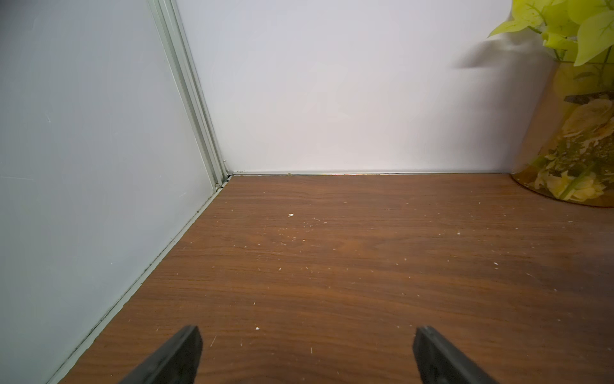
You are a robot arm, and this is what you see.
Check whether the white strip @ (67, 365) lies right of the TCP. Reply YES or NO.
NO

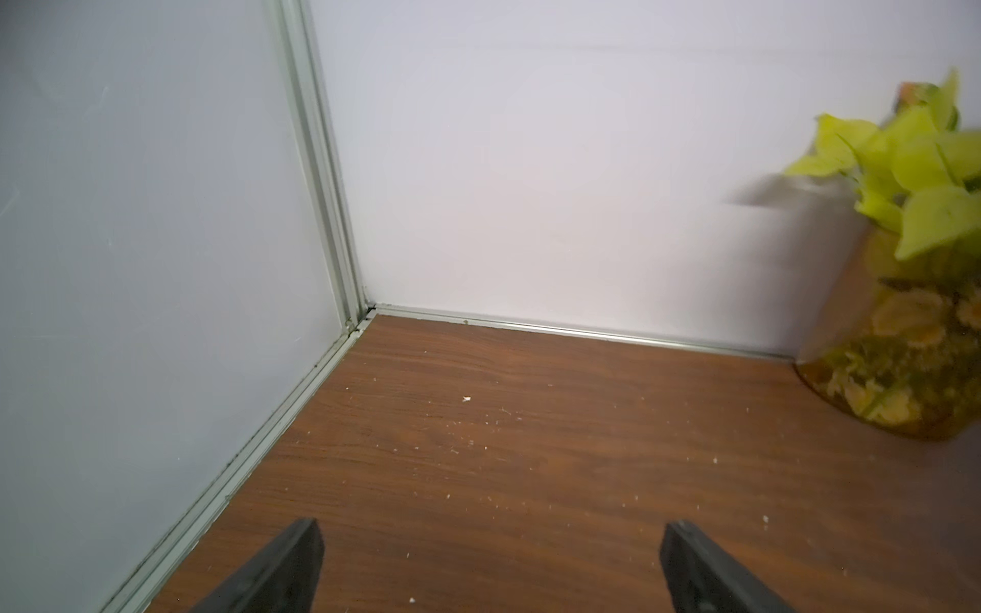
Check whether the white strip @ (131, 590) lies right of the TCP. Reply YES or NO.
NO

